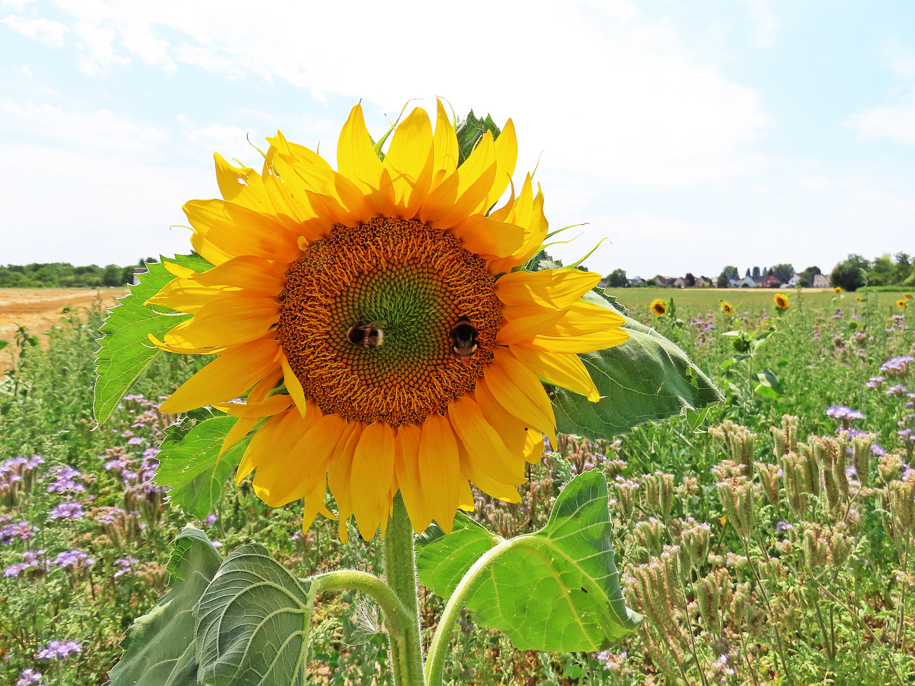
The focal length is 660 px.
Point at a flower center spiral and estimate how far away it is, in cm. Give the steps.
Pixel: (393, 307)
Edges: (282, 344), (496, 296)
Size in pixels = √((496 - 282)² + (344 - 296)²) = 219 px
Real size ≈ 8.5 cm
Depth = focal length × real size / size in pixels = 660 × 8.5 / 219 = 25.6 cm
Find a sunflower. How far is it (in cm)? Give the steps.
Pixel: (382, 321)
Edges: (192, 244), (598, 398)
Size in pixels = √((598 - 192)² + (398 - 244)²) = 434 px
Real size ≈ 16.1 cm
Depth = focal length × real size / size in pixels = 660 × 16.1 / 434 = 24.5 cm
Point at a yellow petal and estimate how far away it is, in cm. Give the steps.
Pixel: (439, 469)
Edges: (434, 413), (446, 532)
Size in pixels = √((446 - 434)² + (532 - 413)²) = 120 px
Real size ≈ 4.6 cm
Depth = focal length × real size / size in pixels = 660 × 4.6 / 120 = 25.3 cm
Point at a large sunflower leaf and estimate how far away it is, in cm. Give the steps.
Pixel: (541, 575)
Edges: (418, 566), (617, 581)
Size in pixels = √((617 - 418)² + (581 - 566)²) = 200 px
Real size ≈ 9.2 cm
Depth = focal length × real size / size in pixels = 660 × 9.2 / 200 = 30.4 cm
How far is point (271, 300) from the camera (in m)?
0.248
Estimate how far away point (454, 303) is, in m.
0.254
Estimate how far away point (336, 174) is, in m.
0.223
